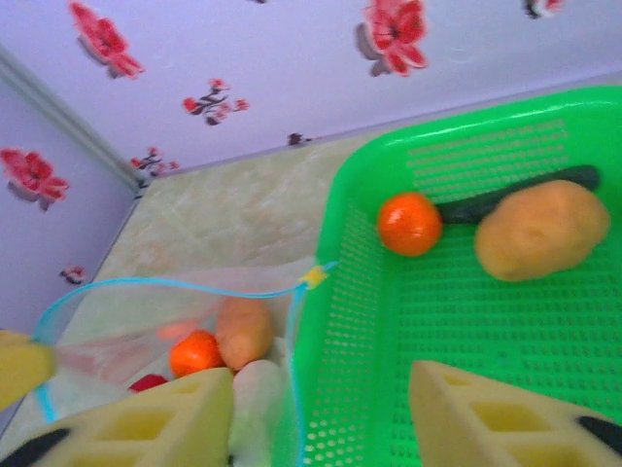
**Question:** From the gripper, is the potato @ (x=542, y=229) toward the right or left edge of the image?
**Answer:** right

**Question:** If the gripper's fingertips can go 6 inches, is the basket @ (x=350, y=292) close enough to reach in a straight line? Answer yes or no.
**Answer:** no

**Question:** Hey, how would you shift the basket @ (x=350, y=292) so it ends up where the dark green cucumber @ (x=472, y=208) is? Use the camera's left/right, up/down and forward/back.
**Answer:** right by 4.7 inches, up by 3.0 inches, forward by 1.2 inches

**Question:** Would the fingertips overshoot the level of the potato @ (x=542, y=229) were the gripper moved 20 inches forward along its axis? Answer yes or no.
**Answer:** yes

